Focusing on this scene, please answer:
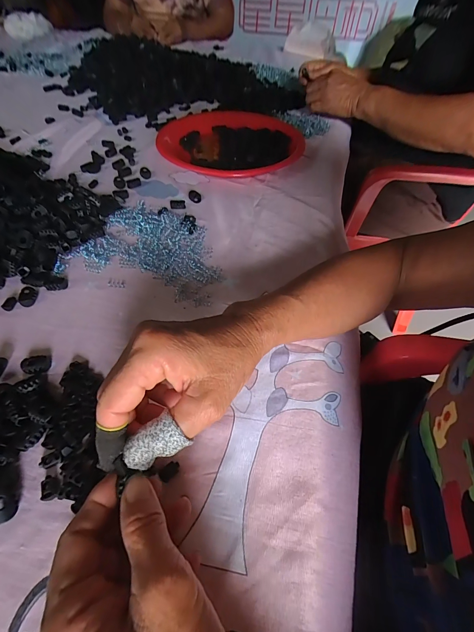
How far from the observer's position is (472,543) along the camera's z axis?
169mm

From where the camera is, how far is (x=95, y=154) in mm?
527

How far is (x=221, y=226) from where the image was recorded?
0.417m

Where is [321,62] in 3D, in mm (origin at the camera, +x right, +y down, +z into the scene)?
(191, -576, 690)

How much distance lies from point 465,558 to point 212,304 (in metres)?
0.269

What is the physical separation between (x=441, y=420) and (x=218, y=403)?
0.162 m

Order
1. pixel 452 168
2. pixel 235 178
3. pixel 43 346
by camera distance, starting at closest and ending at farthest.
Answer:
pixel 43 346
pixel 235 178
pixel 452 168

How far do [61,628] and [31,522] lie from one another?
10.4 centimetres

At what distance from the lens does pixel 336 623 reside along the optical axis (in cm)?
19.3

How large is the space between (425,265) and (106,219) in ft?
1.274

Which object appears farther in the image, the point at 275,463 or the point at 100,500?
the point at 275,463

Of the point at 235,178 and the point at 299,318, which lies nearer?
the point at 299,318

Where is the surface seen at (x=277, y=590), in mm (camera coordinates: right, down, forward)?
(25, 170, 188)

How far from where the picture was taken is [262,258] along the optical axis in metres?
0.386

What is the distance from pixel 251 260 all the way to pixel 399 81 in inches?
20.41

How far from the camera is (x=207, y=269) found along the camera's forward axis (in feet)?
1.192

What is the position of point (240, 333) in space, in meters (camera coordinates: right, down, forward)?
(0.003, 0.013, 0.218)

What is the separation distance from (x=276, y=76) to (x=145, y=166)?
565 millimetres

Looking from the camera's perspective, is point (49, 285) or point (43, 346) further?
point (49, 285)

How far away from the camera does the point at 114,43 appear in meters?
0.827

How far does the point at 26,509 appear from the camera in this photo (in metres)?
0.212

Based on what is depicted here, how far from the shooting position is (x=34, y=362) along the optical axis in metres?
0.273

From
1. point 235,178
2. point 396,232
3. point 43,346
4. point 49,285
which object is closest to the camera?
point 43,346
